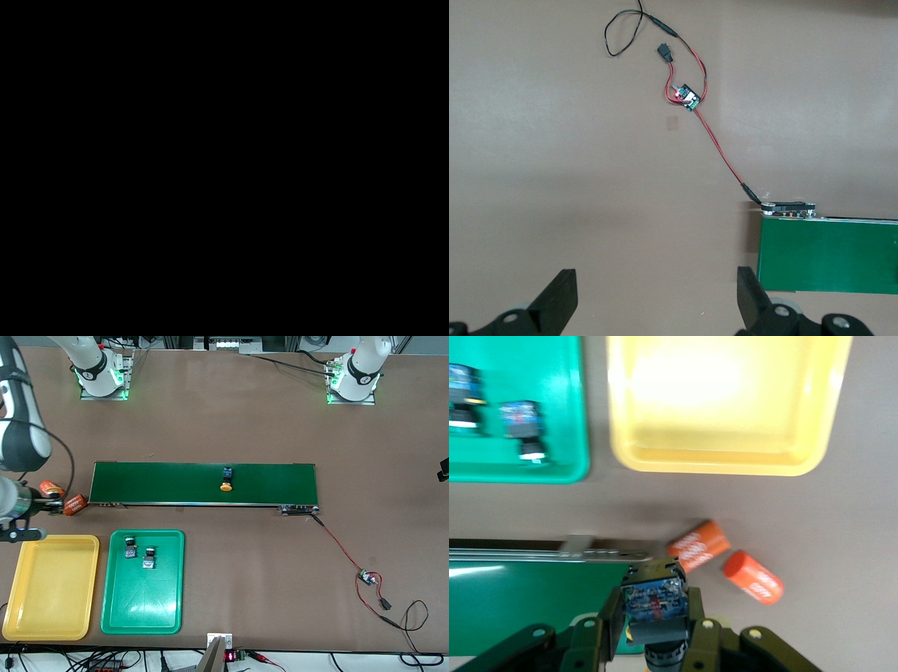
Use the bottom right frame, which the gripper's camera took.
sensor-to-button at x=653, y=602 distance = 5.8 inches.
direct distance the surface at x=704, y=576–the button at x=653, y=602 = 11.8 inches.
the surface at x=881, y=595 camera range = 18.3 inches.
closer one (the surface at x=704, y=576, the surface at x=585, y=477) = The surface at x=585, y=477.
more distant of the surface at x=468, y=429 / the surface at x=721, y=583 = The surface at x=721, y=583.
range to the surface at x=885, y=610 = 18.8 inches.
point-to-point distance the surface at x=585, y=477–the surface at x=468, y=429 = 5.6 inches.
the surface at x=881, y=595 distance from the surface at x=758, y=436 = 14.4 inches.
